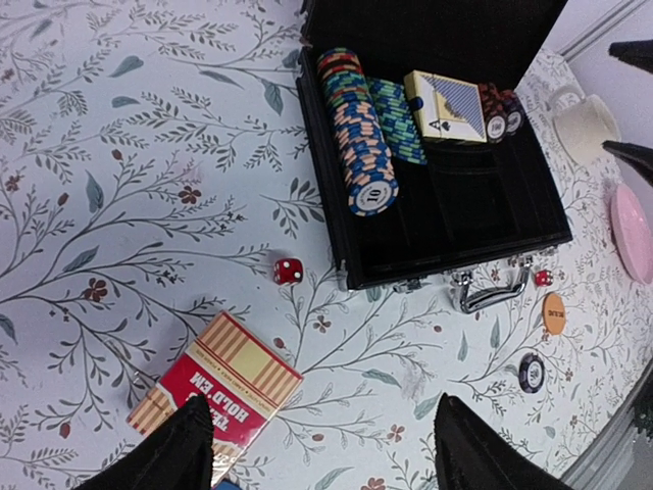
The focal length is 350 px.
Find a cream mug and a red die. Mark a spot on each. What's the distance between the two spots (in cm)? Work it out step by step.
Cream mug: at (584, 125), depth ≈ 41.1 cm
Red die: at (289, 270), depth ≈ 22.4 cm
Difference across the image ≈ 46.6 cm
Depth difference = 41.1 − 22.4 = 18.7 cm
Total distance = √(difference across the image² + depth difference²) = √(46.6² + 18.7²) = 50.2 cm
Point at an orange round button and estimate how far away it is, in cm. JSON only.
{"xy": [554, 313], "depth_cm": 33.1}
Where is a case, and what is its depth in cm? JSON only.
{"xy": [484, 203], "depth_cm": 32.1}
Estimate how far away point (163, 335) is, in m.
0.196
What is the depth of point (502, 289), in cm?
31.0
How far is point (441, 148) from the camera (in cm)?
31.0
